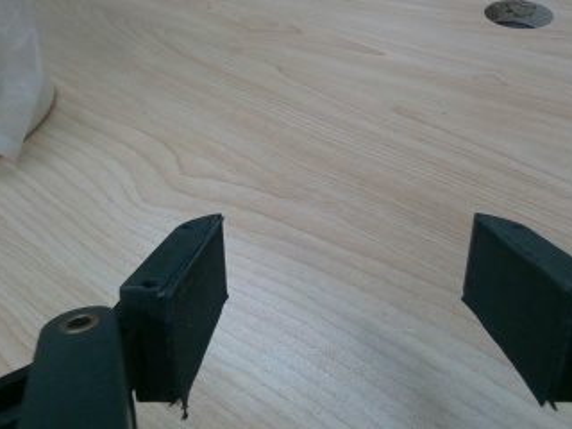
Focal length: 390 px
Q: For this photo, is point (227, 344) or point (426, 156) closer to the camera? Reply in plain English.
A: Weighing point (227, 344) against point (426, 156) for camera distance, the nearer is point (227, 344).
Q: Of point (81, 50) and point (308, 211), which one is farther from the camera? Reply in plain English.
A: From the camera's viewpoint, the farther of point (308, 211) and point (81, 50) is point (81, 50).
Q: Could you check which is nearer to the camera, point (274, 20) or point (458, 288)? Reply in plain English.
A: Between point (274, 20) and point (458, 288), the one closer to the camera is point (458, 288).
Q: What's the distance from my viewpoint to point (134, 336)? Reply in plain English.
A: From the viewpoint of this photo, point (134, 336) is 69 millimetres away.
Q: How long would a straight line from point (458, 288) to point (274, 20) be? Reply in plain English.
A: As the crow flies, point (458, 288) to point (274, 20) is 262 millimetres.
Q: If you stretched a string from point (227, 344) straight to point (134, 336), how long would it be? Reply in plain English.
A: The distance separating point (227, 344) and point (134, 336) is roughly 87 millimetres.
